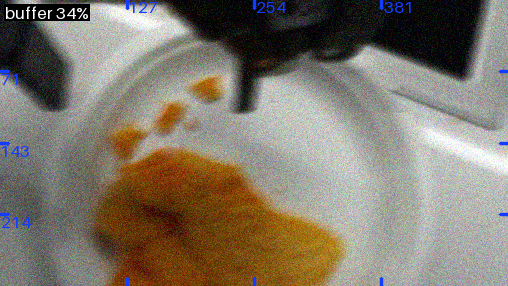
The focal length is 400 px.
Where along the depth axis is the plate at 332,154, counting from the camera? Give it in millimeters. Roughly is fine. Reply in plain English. Close to 177 mm.
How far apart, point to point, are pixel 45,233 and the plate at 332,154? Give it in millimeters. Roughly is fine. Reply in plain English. ~122 mm
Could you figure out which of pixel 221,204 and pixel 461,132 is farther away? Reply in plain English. The more distant is pixel 461,132.
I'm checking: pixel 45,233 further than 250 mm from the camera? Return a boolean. false
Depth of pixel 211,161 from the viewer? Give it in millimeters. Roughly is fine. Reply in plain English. Roughly 166 mm from the viewpoint.
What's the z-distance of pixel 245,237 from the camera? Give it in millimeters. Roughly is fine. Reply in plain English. Estimated at 157 mm.
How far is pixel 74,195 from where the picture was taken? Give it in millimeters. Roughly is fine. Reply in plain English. Somewhere near 157 mm.
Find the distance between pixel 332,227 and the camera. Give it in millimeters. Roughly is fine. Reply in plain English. Its depth is about 168 mm.
